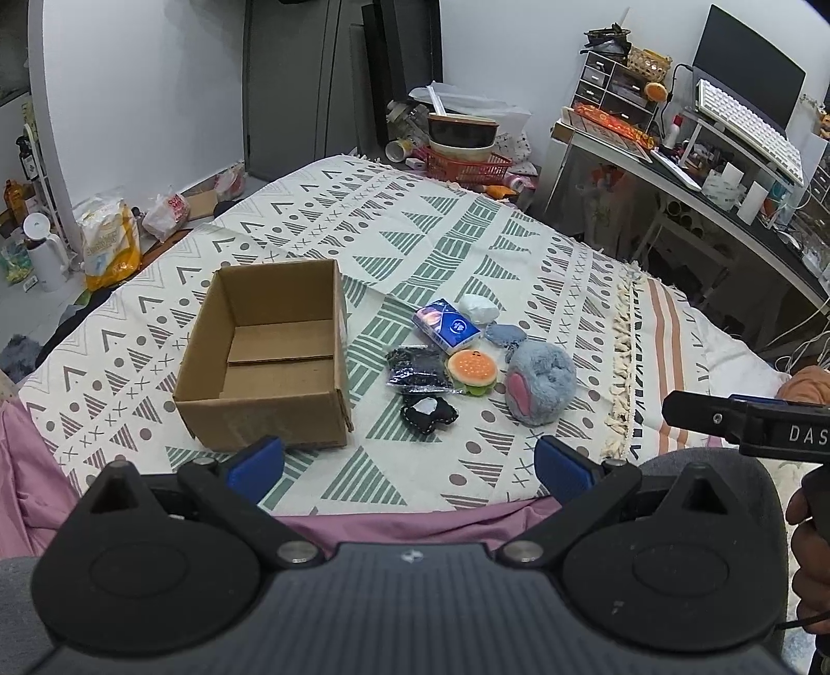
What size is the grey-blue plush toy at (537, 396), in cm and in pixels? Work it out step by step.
Actual size ~ 9.7 cm
Edge pixels: (532, 426), (548, 343)
Apparent size = sqrt((548 - 532)**2 + (426 - 343)**2) = 85 px
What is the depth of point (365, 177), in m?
0.773
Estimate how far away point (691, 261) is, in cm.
98.5
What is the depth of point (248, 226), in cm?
62.3
